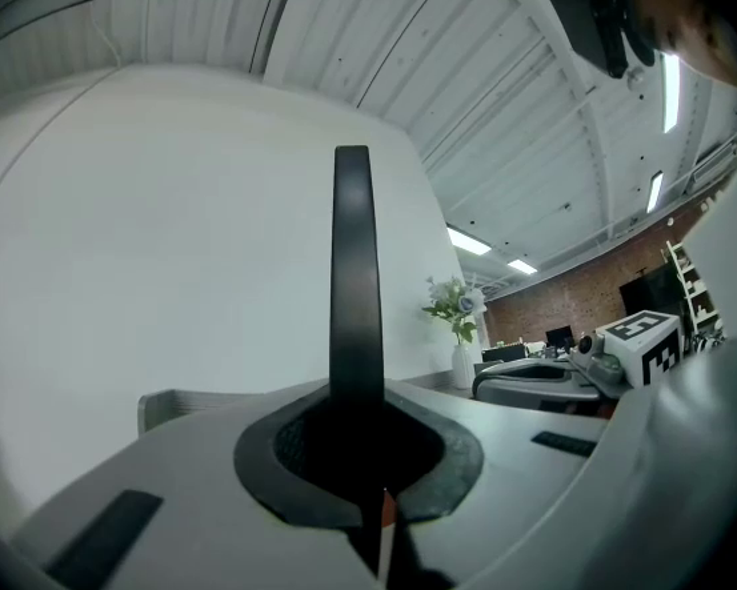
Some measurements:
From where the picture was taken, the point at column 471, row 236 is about 175.4 cm away.
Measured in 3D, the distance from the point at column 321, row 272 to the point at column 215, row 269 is 23.6 cm.
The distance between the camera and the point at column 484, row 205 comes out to 193.4 cm.
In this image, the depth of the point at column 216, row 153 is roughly 39.0 cm.
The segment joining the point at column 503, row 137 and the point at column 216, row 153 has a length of 184.1 cm.
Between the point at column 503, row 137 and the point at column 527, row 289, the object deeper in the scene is the point at column 527, row 289.
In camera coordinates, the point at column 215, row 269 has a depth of 33.8 cm.
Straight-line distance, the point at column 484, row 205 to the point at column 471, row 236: 54.5 cm.
